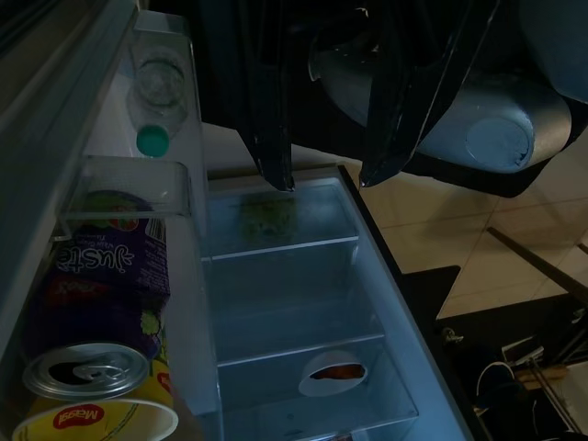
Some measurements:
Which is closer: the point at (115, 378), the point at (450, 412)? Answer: The point at (115, 378)
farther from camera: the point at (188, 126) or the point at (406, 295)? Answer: The point at (406, 295)
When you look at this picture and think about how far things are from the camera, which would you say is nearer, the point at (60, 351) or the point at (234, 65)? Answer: The point at (234, 65)
